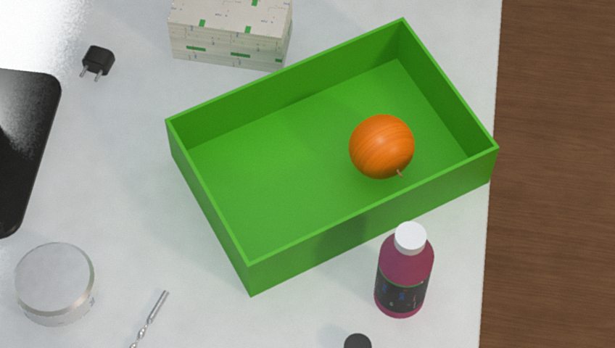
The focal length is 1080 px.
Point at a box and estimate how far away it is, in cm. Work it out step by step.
Location: (232, 32)
Endpoints: (170, 36), (290, 36)
Apparent size = 290 - 170 = 120 px
Physical size: about 14.1 cm
Distance = focal length * physical size / apparent size = 1080 * 14.1 / 120 = 126.9 cm
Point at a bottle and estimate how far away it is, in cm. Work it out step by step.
Location: (403, 271)
Endpoints: (378, 264), (430, 275)
Apparent size = sqrt((430 - 378)^2 + (275 - 264)^2) = 53 px
Physical size: about 5.2 cm
Distance = focal length * physical size / apparent size = 1080 * 5.2 / 53 = 106.0 cm
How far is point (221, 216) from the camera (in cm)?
110.6
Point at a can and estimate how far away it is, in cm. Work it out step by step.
Location: (55, 284)
Endpoints: (18, 303), (93, 265)
Apparent size = sqrt((93 - 18)^2 + (303 - 265)^2) = 84 px
Physical size: about 8.3 cm
Distance = focal length * physical size / apparent size = 1080 * 8.3 / 84 = 106.7 cm
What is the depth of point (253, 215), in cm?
118.8
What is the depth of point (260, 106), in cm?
123.3
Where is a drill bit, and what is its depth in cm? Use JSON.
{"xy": [151, 317], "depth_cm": 112.1}
